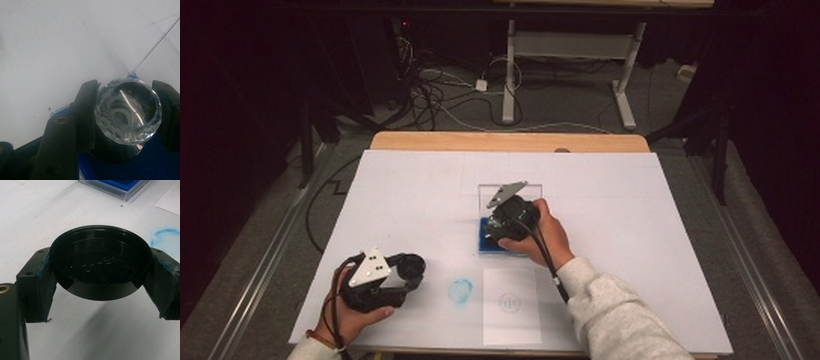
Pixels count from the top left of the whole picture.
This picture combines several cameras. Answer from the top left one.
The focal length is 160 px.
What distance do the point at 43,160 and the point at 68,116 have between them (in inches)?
1.00

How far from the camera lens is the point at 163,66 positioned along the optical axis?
178mm

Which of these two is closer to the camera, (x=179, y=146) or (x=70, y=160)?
(x=70, y=160)

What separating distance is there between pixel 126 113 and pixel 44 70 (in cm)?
11.5

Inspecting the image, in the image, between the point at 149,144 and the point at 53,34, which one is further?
the point at 53,34

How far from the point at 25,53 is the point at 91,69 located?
0.07m

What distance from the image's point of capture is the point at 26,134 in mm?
149

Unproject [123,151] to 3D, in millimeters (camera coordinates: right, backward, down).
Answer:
(21, -99, 38)

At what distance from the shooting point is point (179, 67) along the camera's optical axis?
177 millimetres

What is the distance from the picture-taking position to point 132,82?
0.290 feet

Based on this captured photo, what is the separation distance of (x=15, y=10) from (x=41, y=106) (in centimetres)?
12.7

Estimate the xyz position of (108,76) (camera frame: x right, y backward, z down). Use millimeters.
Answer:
(20, -172, -14)

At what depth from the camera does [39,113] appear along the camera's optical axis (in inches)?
6.17

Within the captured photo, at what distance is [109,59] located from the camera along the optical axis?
0.18m

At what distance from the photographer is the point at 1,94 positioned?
0.16m

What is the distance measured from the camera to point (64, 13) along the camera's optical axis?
20.6cm

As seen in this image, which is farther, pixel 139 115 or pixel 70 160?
pixel 139 115

